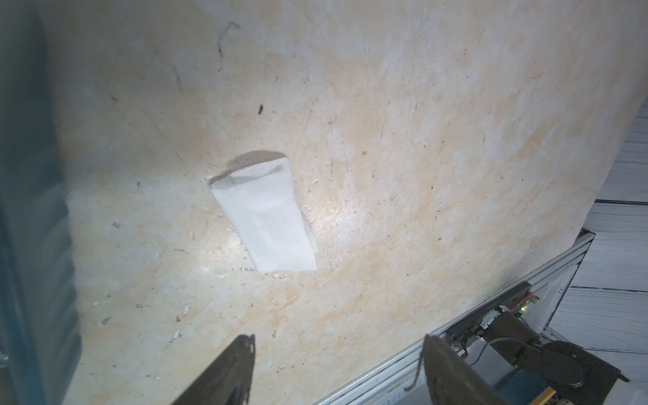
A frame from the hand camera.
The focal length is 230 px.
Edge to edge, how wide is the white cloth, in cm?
4.4
